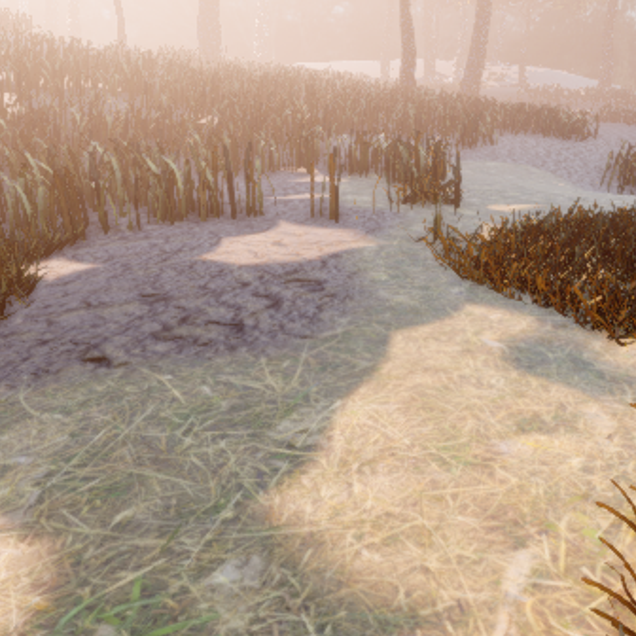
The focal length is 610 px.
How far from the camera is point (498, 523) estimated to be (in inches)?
124

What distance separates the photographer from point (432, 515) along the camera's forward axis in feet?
10.6

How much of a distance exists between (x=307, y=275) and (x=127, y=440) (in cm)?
378

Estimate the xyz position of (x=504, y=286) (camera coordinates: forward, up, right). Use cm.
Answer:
(656, 34, 209)

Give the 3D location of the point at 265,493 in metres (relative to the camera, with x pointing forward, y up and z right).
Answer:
(3.48, -1.00, -0.28)

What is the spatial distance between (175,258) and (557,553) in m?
6.46

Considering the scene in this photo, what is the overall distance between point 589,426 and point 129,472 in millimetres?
3040

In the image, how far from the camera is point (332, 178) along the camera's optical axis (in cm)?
1026

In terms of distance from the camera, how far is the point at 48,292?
276 inches

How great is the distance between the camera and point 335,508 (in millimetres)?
3320

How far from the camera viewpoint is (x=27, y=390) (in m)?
4.79

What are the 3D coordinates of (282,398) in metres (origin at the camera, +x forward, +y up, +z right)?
(4.53, -0.60, -0.24)

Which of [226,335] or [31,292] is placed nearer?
[226,335]

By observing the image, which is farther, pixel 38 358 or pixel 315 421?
pixel 38 358

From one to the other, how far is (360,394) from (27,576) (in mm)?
2390

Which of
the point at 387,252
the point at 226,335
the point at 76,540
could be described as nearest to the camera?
the point at 76,540

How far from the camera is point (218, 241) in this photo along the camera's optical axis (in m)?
9.12

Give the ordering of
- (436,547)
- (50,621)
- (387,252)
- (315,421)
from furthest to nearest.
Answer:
(387,252) → (315,421) → (436,547) → (50,621)

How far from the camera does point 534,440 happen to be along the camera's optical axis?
12.8 feet

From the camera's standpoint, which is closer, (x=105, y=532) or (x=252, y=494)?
(x=105, y=532)

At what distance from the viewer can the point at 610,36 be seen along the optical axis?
186ft

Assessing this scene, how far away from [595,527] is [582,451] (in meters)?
0.77

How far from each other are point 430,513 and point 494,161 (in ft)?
62.9
